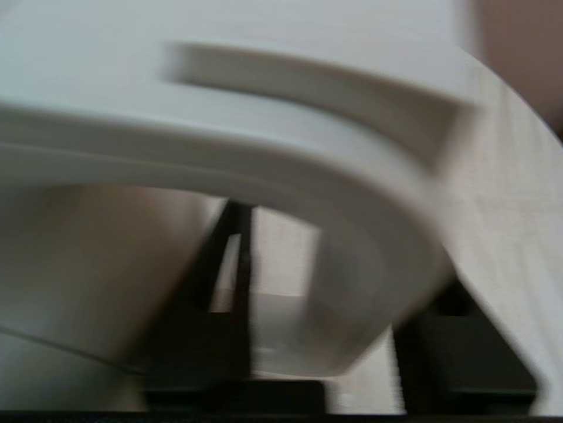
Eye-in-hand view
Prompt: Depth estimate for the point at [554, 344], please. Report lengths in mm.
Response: 213

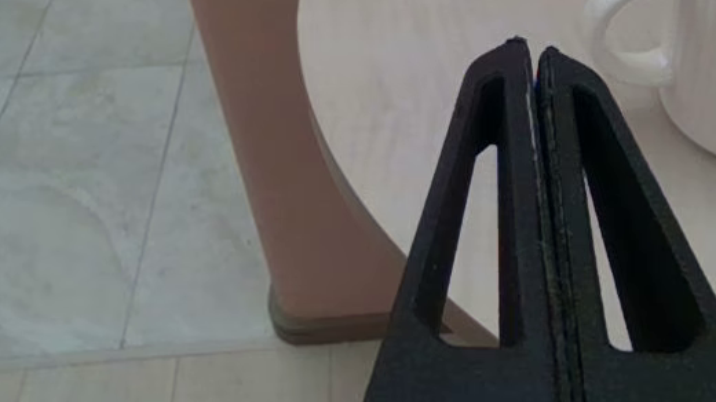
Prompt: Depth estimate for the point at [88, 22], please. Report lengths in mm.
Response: 1527

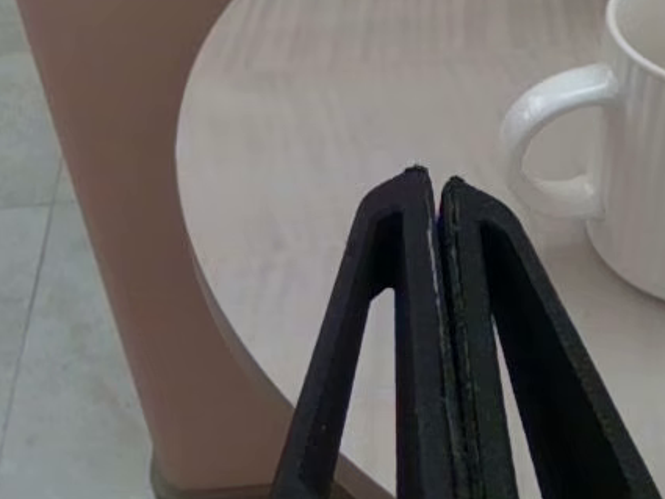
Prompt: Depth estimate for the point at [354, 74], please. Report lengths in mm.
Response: 468

